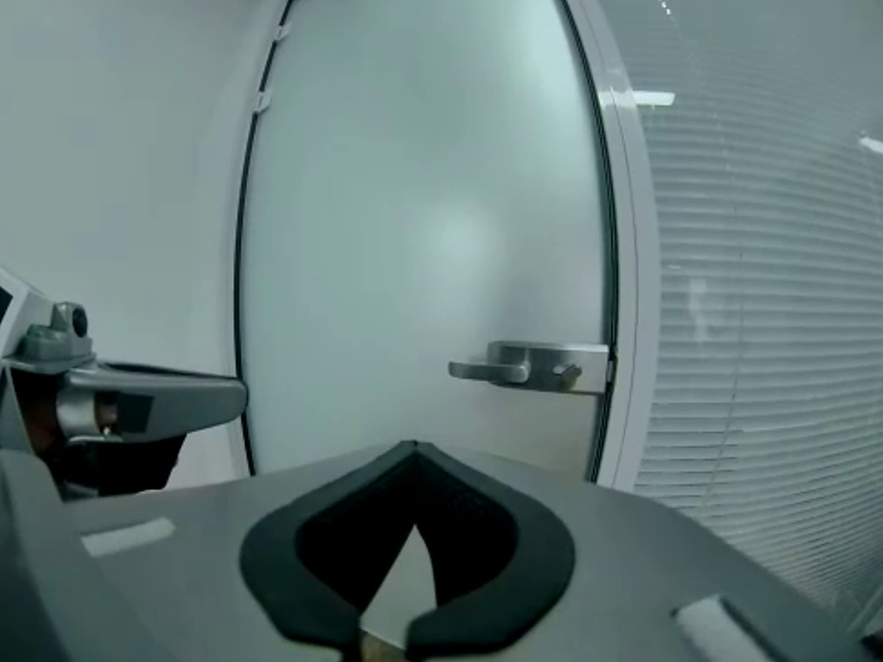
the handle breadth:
6.2 cm
